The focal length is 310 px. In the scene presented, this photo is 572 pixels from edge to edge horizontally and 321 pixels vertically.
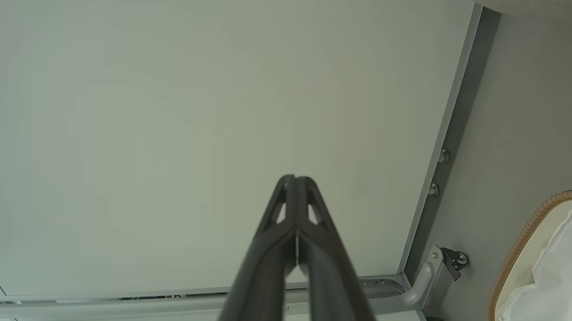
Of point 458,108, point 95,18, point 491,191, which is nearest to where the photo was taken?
point 95,18

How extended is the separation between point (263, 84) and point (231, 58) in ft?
0.258

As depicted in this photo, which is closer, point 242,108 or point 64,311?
point 242,108

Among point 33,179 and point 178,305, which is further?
point 178,305

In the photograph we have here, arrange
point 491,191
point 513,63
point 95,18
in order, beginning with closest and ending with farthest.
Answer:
point 95,18 → point 513,63 → point 491,191

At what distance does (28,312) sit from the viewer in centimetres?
74.8

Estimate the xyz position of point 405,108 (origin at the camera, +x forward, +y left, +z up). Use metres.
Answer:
(0.659, -0.260, 0.113)

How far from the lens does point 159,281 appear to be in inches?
32.96

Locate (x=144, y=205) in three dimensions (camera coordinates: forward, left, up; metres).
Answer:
(0.708, 0.330, -0.106)

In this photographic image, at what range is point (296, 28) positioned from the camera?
565 mm

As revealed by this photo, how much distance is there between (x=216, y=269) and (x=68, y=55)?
61.1 cm

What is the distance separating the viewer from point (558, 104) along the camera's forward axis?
480mm

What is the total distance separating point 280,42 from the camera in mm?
575

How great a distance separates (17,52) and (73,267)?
54.8cm

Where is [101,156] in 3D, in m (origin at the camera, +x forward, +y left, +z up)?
(0.637, 0.389, 0.009)

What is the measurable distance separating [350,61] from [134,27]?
405 millimetres

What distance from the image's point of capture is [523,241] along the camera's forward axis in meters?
0.396

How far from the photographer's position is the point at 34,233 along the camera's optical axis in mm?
714

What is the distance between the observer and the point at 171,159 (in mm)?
663

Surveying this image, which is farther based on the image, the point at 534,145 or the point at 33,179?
the point at 33,179

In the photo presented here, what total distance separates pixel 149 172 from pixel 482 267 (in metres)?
0.768

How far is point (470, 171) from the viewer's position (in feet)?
2.300

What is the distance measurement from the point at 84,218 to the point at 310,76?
0.617 meters
